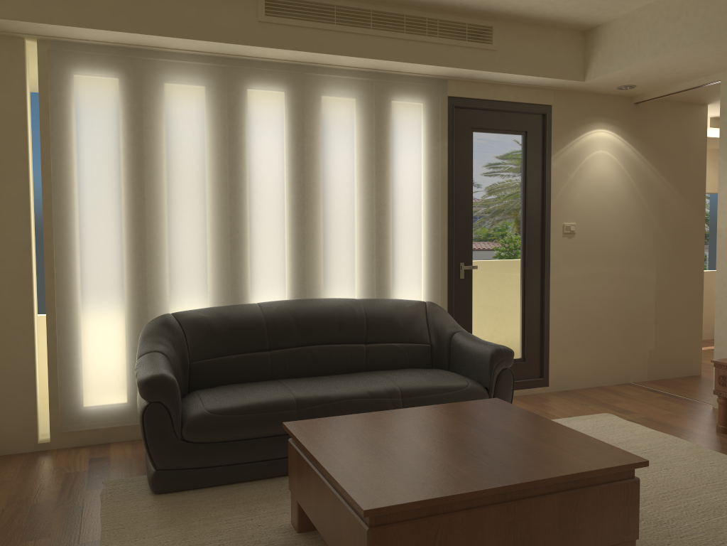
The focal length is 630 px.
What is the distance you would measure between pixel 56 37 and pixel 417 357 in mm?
3127

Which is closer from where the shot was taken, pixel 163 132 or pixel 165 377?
pixel 165 377

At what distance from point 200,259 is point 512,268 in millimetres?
2596

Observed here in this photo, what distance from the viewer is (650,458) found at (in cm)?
383

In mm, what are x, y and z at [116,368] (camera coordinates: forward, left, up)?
(4160, 1630, -631)

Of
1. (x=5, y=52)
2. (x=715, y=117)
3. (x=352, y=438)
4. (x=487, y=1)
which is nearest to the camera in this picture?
(x=352, y=438)

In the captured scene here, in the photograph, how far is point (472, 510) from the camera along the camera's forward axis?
2.18 m

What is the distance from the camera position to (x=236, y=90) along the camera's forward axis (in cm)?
436

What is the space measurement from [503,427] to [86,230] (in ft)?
9.40

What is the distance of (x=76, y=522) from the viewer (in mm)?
3004

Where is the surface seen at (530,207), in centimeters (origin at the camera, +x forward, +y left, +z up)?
(535, -142, 55)

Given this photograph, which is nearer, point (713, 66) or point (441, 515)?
point (441, 515)

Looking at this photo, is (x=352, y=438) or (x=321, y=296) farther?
(x=321, y=296)

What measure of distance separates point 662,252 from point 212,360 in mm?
4284

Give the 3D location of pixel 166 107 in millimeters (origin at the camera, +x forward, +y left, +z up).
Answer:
(4195, 1313, 1100)

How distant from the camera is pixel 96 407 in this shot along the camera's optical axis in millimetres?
4124

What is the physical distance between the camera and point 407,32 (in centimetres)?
474

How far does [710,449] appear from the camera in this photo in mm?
3978

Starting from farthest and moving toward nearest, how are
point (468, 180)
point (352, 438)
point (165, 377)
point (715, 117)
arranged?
point (715, 117), point (468, 180), point (165, 377), point (352, 438)

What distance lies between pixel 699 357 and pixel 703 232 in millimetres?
1221

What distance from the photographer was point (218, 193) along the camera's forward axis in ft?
14.3

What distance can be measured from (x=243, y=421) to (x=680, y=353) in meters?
4.52

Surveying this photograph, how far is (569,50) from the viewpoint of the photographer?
5.03 m
